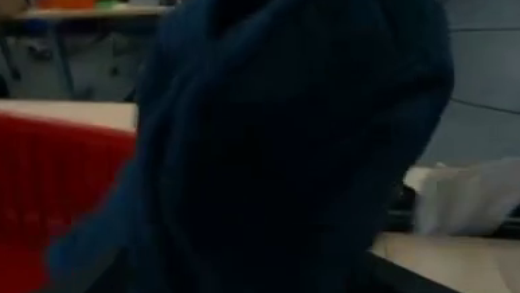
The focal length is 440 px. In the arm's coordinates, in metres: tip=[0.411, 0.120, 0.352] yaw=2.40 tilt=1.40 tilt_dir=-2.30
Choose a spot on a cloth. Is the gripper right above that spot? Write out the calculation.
Cloth: pixel (294, 86)
Where the gripper would land: (244, 280)
Offset right in the image ≈ 0.015 m
Offset up in the image ≈ 0.011 m
Image right, in the arm's axes = (cos(yaw), sin(yaw)) = (cos(2.40), sin(2.40)) = (-0.737, 0.675)
Image up, in the arm's axes = (-sin(yaw), cos(yaw)) = (-0.675, -0.737)
Move = offset right * image right + offset up * image up = 0.015 * (-0.737, 0.675) + 0.011 * (-0.675, -0.737) = (-0.018, 0.002) m
Goal = tip + move = (0.411, 0.120) + (-0.018, 0.002) = (0.393, 0.122) m
Length of the move = sqrt((-0.018)^2 + 0.002^2) = 0.018 m
Lined up (within 0.02 m)? 0.018 < 0.02, so yes
